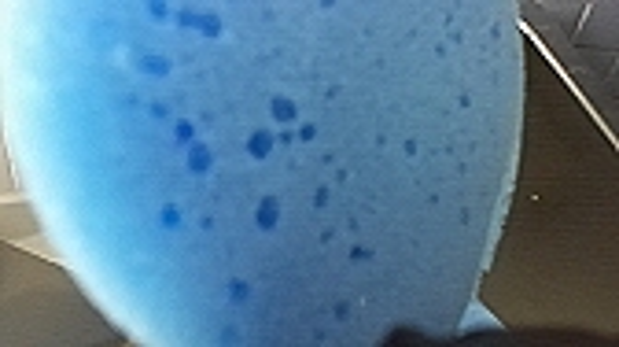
The estimated depth of point column 561, row 138 from the camera is 200 mm.
Judging by eye, point column 532, row 278 is 222 mm from the camera.
A string stretched from point column 569, row 167 to point column 554, row 311 would measure 101 mm.
The camera sees point column 502, row 249 at a depth of 227 mm.
Point column 595, row 230 and point column 591, row 186 are 29 mm apart.
distance from point column 532, row 278 to point column 561, row 138 is roughly 97 mm
